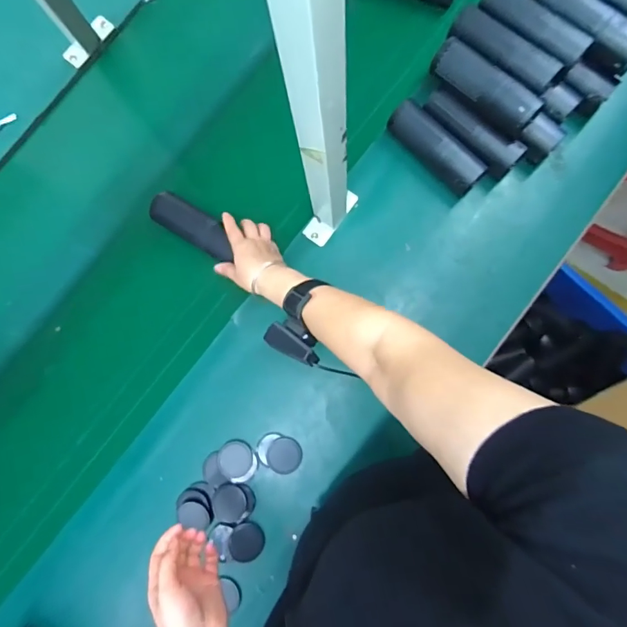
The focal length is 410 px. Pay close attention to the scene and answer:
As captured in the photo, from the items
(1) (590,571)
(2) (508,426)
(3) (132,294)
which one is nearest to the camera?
(1) (590,571)

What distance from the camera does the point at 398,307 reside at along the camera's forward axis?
633mm

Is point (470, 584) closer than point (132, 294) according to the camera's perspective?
Yes

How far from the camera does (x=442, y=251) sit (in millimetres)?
634

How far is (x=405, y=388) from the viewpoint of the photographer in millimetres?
342

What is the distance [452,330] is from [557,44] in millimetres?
407

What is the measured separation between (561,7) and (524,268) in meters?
0.37

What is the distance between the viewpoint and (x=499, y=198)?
64.3 centimetres

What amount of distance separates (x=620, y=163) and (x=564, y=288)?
42.9 centimetres

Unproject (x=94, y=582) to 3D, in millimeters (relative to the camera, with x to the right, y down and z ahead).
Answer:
(-332, 408, 627)

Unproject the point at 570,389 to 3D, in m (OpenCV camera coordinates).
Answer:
(0.652, 0.193, 1.047)

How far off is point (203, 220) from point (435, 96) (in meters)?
0.40

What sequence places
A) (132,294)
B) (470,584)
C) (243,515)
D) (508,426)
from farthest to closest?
(132,294)
(243,515)
(508,426)
(470,584)

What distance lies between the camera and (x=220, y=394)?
2.158 ft

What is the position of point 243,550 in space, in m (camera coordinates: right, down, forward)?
(-0.101, 0.342, 0.596)

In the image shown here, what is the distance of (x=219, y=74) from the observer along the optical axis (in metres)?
0.87

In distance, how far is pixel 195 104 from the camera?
34.64 inches

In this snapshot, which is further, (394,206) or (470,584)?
(394,206)

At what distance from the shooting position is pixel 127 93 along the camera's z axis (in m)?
0.81

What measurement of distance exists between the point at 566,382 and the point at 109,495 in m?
1.05

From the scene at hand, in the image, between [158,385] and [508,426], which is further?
[158,385]

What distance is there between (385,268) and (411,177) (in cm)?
14.6

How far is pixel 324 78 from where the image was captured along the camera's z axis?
0.32 metres
